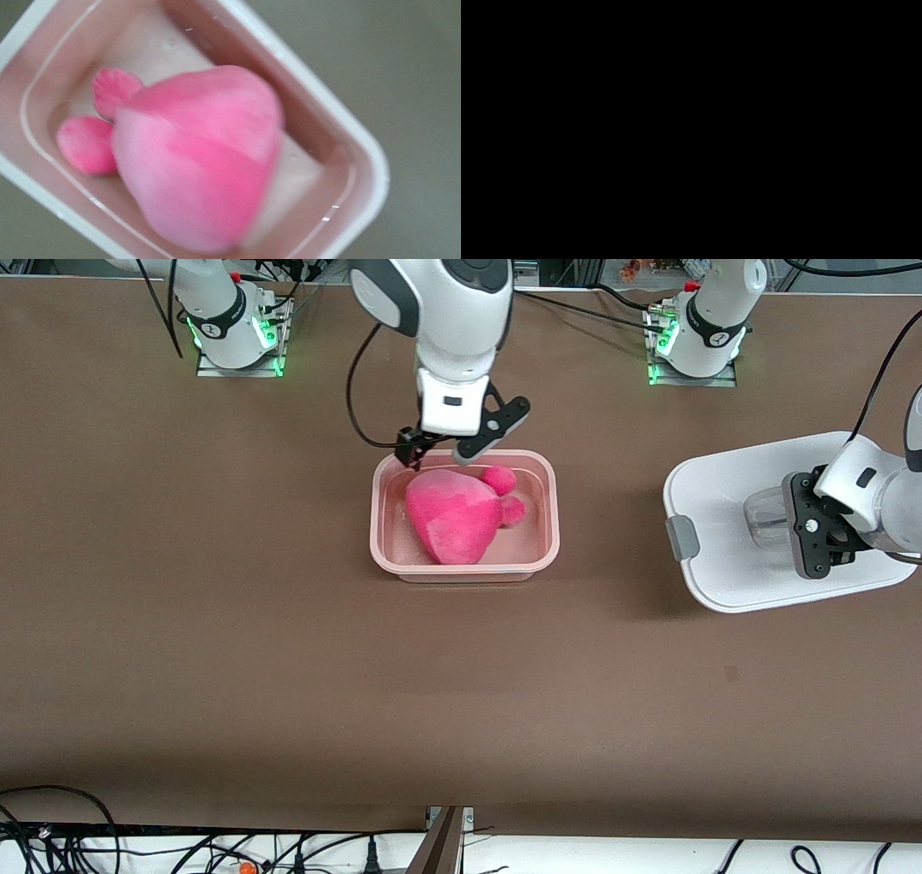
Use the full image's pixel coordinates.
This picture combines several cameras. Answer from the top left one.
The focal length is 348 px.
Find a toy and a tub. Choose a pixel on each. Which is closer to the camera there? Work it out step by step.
Toy: at (198, 161), depth ≈ 26.1 cm
Tub: at (354, 202), depth ≈ 34.9 cm
Comparison: 26.1 < 34.9
Answer: toy
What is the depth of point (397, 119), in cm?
46.4
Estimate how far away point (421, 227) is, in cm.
50.5
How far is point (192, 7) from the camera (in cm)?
38.3
